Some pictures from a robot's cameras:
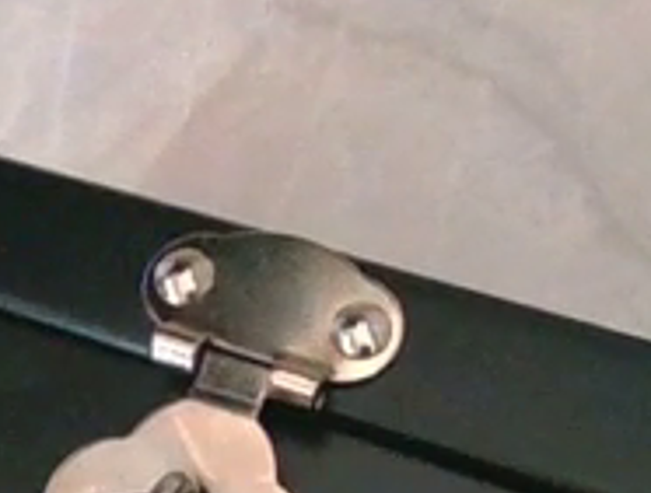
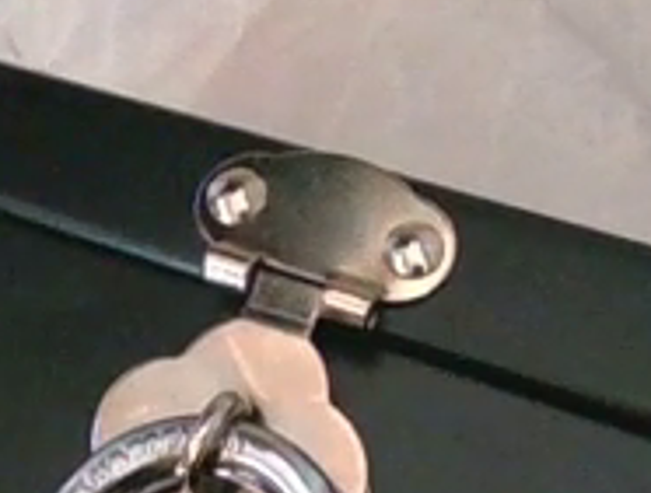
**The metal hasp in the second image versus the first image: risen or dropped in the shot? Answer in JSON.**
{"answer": "risen"}

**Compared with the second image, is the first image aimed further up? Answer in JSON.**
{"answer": "yes"}

